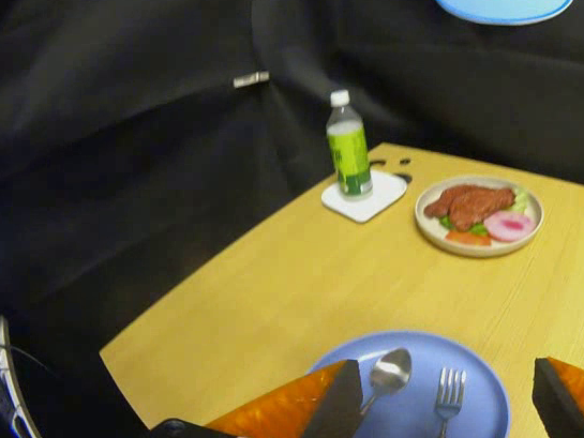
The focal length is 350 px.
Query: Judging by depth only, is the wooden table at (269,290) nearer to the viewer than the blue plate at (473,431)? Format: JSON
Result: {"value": false}
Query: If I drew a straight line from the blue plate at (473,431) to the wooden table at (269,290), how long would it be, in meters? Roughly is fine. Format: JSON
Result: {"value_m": 0.32}
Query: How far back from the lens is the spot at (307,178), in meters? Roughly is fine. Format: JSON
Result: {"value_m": 1.11}
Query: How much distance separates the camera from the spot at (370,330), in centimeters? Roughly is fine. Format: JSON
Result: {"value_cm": 37}
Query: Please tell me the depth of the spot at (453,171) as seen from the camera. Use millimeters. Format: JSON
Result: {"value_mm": 659}
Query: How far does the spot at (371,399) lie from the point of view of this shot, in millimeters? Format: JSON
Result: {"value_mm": 286}
